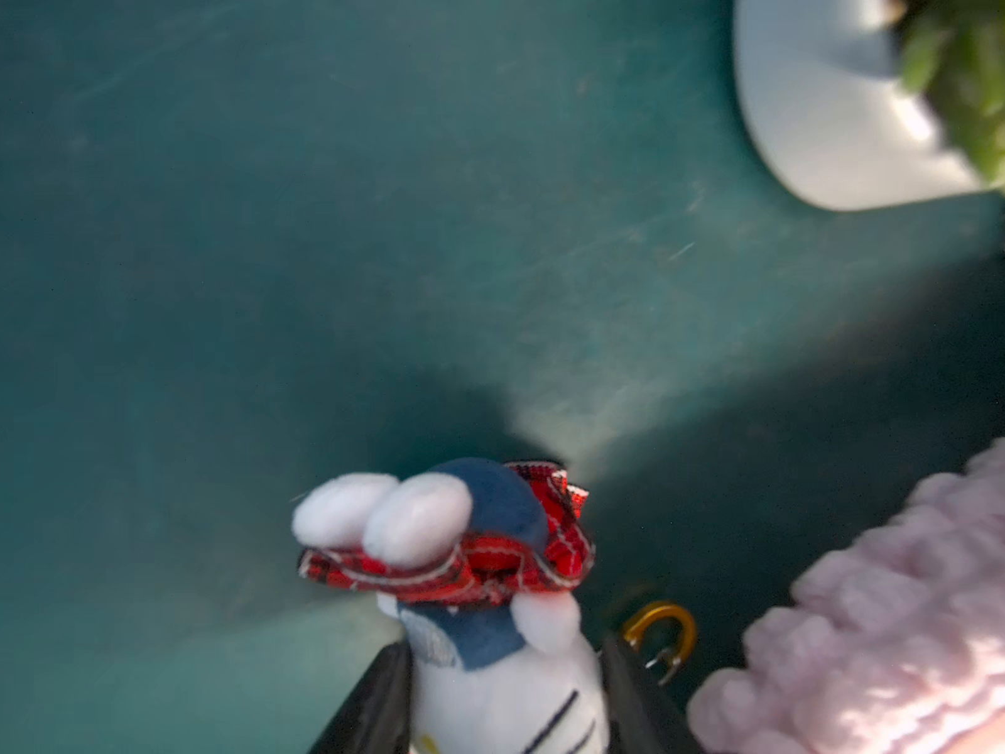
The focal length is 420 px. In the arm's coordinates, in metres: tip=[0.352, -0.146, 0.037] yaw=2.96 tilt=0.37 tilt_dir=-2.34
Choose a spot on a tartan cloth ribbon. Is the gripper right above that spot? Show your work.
Tartan cloth ribbon: pixel (482, 575)
Going straight down, the gripper lands at: (510, 643)
Offset right in the picture: about -0.007 m
Offset up in the picture: about 0.021 m
Picture right, in the arm's axes = (cos(yaw), sin(yaw)) = (cos(2.96), sin(2.96)) = (-0.984, 0.181)
Picture up, in the arm's axes = (-sin(yaw), cos(yaw)) = (-0.181, -0.984)
Move = offset right * picture right + offset up * picture up = -0.007 * (-0.984, 0.181) + 0.021 * (-0.181, -0.984) = (0.003, -0.022) m
New position = tip + move = (0.352, -0.146) + (0.003, -0.022) = (0.355, -0.168) m
Distance to move = sqrt(0.003^2 + (-0.022)^2) = 0.022 m
Lined up (within 0.02 m)? 0.022 >= 0.02, so no
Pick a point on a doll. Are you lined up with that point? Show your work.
Doll: pixel (499, 704)
Going straight down, the gripper lands at: (510, 643)
Offset right in the picture: about -0.005 m
Offset up in the picture: about 0.002 m
Picture right, in the arm's axes = (cos(yaw), sin(yaw)) = (cos(2.96), sin(2.96)) = (-0.984, 0.181)
Picture up, in the arm's axes = (-sin(yaw), cos(yaw)) = (-0.181, -0.984)
Move = offset right * picture right + offset up * picture up = -0.005 * (-0.984, 0.181) + 0.002 * (-0.181, -0.984) = (0.005, -0.003) m
New position = tip + move = (0.352, -0.146) + (0.005, -0.003) = (0.357, -0.149) m
Distance to move = sqrt(0.005^2 + (-0.003)^2) = 0.006 m
Lined up (within 0.02 m)? 0.006 < 0.02, so yes
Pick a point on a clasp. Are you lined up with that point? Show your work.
Clasp: pixel (663, 626)
Going straight down, the gripper lands at: (510, 643)
Offset right in the picture: about 0.053 m
Offset up in the picture: about -0.020 m (measured parallel to the ground, though from here the point appears above the landing spot)
Picture right, in the arm's axes = (cos(yaw), sin(yaw)) = (cos(2.96), sin(2.96)) = (-0.984, 0.181)
Picture up, in the arm's axes = (-sin(yaw), cos(yaw)) = (-0.181, -0.984)
Move = offset right * picture right + offset up * picture up = 0.053 * (-0.984, 0.181) + (-0.020) * (-0.181, -0.984) = (-0.049, 0.029) m
New position = tip + move = (0.352, -0.146) + (-0.049, 0.029) = (0.303, -0.117) m
Distance to move = sqrt((-0.049)^2 + 0.029^2) = 0.057 m
Lined up (within 0.02 m)? 0.057 >= 0.02, so no
